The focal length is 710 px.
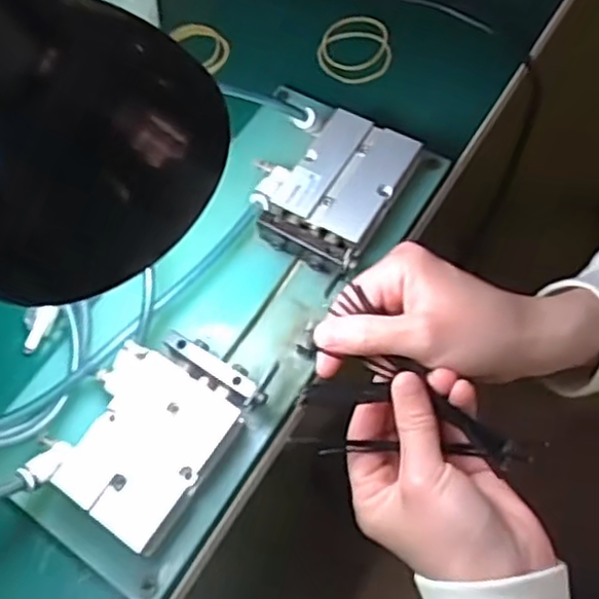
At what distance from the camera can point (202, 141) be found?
0.244 m

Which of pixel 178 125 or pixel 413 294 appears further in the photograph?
pixel 413 294

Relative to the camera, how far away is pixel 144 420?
0.338m

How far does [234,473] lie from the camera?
0.349m

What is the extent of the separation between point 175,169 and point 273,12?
11.89 inches

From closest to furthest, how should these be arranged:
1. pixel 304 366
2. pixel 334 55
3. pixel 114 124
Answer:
pixel 114 124 < pixel 304 366 < pixel 334 55

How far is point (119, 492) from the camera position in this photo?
324 mm

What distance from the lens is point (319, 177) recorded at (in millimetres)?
382

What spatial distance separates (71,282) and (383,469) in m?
0.201

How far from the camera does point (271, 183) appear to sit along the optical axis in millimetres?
392

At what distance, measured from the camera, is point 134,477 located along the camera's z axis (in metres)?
0.327

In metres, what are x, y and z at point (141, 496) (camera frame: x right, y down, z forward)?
(-0.071, 0.087, 0.322)

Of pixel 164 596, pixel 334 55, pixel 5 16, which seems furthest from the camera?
pixel 334 55

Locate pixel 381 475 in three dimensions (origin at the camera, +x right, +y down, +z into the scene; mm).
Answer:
(40, 86, 363)

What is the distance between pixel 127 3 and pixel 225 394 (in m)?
0.312

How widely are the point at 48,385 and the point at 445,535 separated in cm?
19.8

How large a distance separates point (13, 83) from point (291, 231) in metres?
0.197

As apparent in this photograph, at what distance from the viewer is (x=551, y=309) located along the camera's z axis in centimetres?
36.0

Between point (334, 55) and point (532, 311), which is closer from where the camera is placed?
point (532, 311)

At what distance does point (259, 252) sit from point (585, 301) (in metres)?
0.171

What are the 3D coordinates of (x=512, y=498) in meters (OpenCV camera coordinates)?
(0.099, 0.092, 0.346)

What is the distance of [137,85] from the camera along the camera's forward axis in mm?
229

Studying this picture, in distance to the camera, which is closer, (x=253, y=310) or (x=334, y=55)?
(x=253, y=310)
